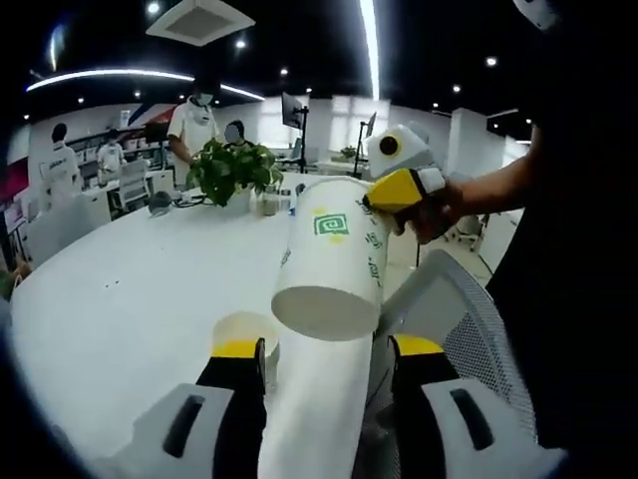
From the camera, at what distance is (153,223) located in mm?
677

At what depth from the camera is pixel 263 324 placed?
210 mm

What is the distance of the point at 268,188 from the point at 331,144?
15.951 ft

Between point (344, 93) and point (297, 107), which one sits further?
point (344, 93)

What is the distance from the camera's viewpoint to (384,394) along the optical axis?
0.791 feet

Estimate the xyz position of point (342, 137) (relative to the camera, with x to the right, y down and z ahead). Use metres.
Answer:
(0.473, -2.633, 5.019)

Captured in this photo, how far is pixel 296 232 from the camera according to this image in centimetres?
11.6

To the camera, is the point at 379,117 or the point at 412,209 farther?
the point at 379,117

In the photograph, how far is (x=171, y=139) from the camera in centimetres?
113.8

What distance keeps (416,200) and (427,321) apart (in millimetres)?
231

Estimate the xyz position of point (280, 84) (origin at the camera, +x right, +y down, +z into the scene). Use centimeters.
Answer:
(-111.7, -396.4, 428.0)

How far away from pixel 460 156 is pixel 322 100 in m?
3.733

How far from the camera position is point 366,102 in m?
4.588

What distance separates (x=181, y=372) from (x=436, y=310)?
394 mm

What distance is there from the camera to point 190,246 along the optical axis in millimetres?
546

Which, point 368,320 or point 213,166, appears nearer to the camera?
point 368,320

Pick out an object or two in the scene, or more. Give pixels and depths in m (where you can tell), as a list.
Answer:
- grey mesh chair [459, 309]
- green logo [330, 225]: 0.109 m
- single cup [239, 329]: 0.203 m
- potted plant [235, 169]: 0.701 m
- white table [130, 289]

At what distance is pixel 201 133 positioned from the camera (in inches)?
51.17
